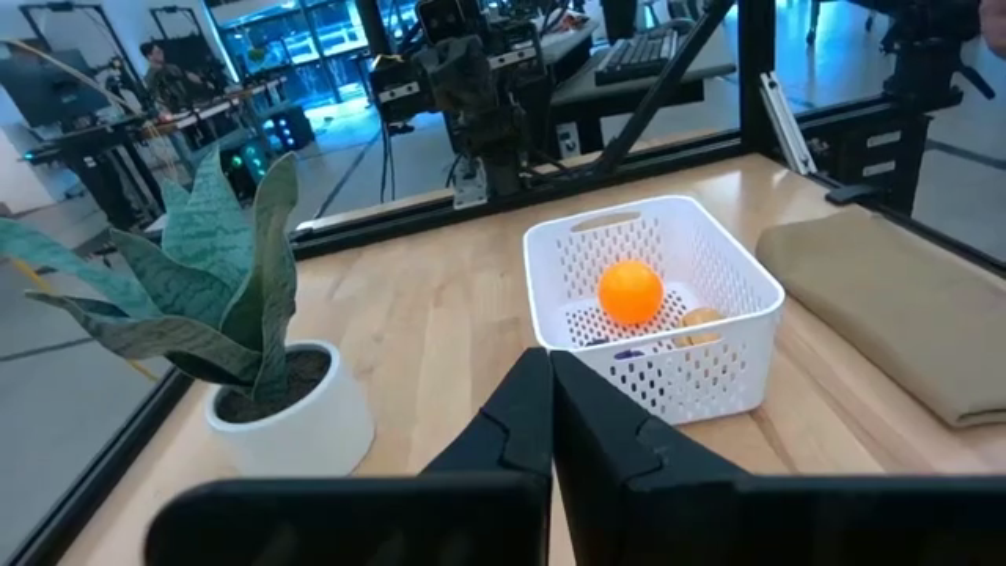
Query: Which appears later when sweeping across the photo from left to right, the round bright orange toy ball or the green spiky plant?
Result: the round bright orange toy ball
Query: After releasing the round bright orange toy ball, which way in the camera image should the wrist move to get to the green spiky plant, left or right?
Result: left
